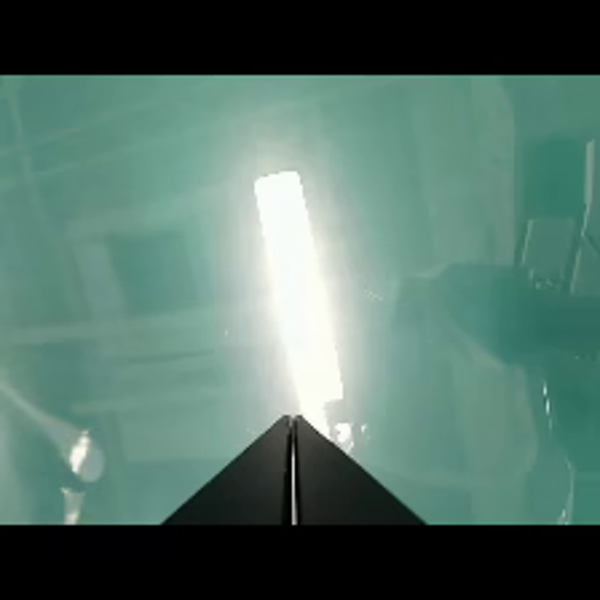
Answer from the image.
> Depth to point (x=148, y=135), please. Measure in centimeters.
28.0cm
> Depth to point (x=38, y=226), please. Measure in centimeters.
31.4cm
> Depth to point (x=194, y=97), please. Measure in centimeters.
26.8cm
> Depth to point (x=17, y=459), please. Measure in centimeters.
35.7cm
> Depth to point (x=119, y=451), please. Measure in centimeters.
33.0cm
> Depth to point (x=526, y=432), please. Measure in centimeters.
25.2cm
